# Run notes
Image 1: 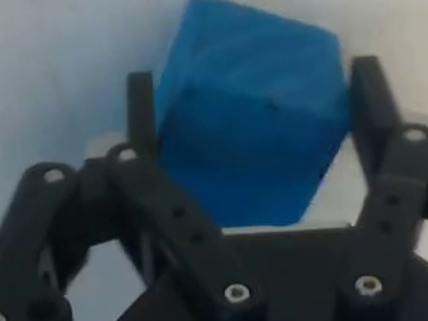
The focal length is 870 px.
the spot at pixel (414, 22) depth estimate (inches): 11
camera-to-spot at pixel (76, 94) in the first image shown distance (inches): 12
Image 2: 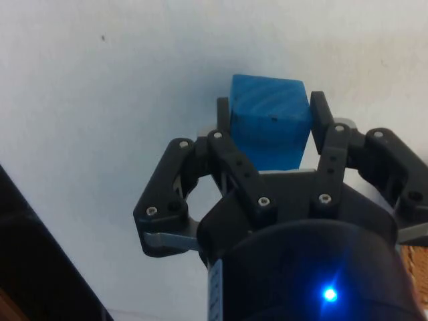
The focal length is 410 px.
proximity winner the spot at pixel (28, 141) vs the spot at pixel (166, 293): spot at pixel (28, 141)
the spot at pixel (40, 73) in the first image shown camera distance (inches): 12
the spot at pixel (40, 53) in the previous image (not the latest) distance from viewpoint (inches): 11
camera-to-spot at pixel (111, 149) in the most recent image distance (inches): 16
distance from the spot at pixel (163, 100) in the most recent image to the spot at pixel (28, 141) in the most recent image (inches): 6
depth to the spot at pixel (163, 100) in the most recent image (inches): 15
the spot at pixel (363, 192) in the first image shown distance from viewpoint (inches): 13
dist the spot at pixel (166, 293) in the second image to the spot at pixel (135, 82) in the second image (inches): 13
